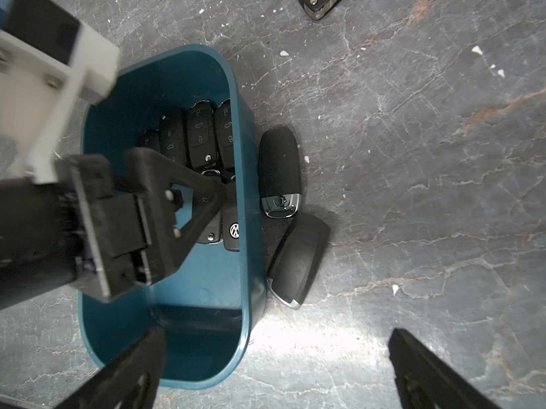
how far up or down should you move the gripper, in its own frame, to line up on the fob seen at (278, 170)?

Up 0.021 m.

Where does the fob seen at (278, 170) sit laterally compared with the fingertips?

Left 0.003 m.

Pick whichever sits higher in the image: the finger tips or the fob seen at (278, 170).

The fob seen at (278, 170).

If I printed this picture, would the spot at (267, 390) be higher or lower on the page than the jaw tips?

Lower.

